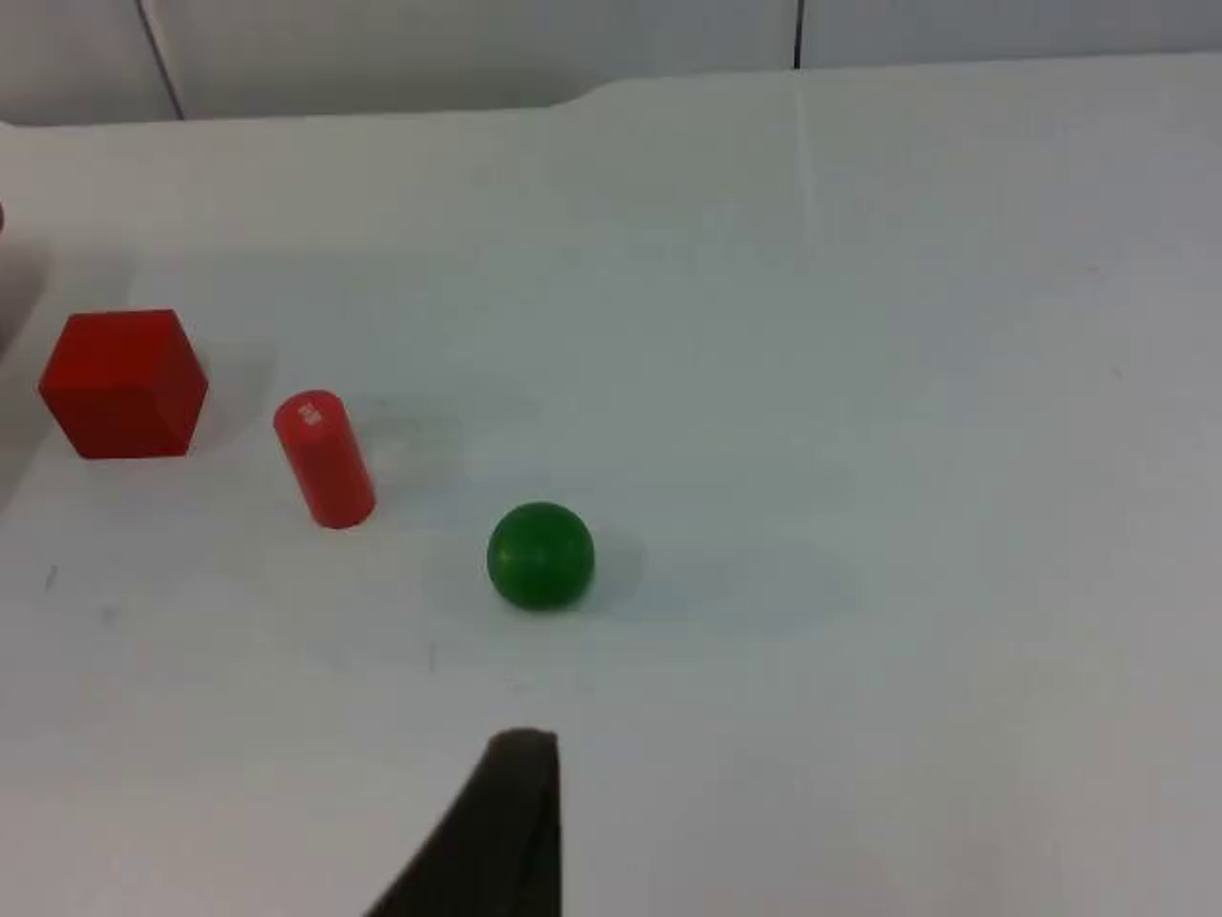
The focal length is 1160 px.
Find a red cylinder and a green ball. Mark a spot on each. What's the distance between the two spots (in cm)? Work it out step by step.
Red cylinder: at (327, 461), depth ≈ 48.0 cm
Green ball: at (539, 554), depth ≈ 45.6 cm
Difference in the image plane ≈ 9.6 cm
Depth difference = 48.0 - 45.6 = 2.4 cm
Distance = √(difference in the image plane² + depth difference²) = √(9.6² + 2.4²) = 9.9 cm
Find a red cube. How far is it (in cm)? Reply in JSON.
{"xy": [125, 383], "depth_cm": 51.0}
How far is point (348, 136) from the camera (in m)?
0.72
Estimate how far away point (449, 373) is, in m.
0.57
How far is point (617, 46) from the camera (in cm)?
72.9
